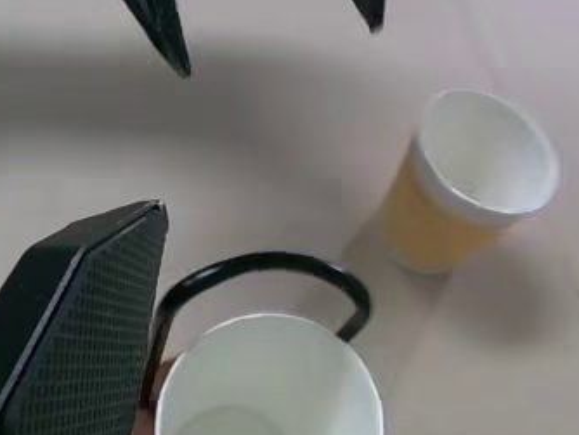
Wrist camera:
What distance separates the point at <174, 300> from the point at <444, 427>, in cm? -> ~18.5 cm.
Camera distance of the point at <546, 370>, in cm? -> ~37.7 cm.
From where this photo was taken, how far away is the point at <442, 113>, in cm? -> ~33.8 cm.
